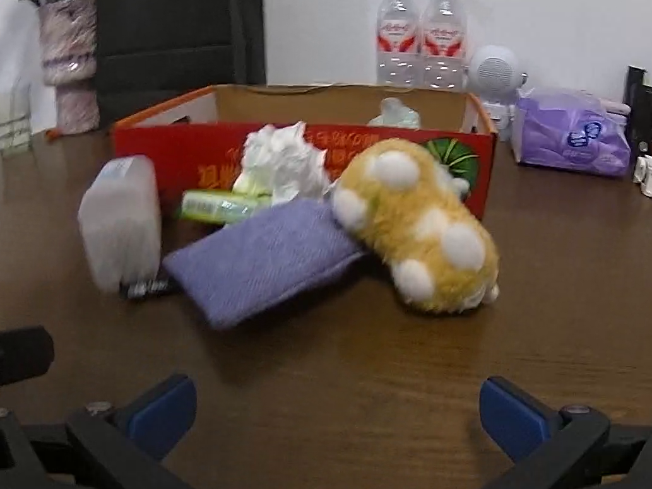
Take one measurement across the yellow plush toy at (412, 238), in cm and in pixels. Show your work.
True span ≈ 5.5 cm
Endpoints: (383, 263), (462, 198)
Span in pixels = sqrt((462 - 383)^2 + (263 - 198)^2) = 102 px
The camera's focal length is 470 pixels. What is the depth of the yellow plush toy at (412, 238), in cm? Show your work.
Depth = focal length * true span / span in pixels = 470 * 5.5 / 102 = 25.3 cm
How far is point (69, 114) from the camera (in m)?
0.680
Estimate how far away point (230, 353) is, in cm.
22.7
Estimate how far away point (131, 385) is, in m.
0.203
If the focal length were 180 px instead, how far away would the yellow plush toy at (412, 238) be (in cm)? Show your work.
Depth = focal length * true span / span in pixels = 180 * 5.5 / 102 = 9.7 cm
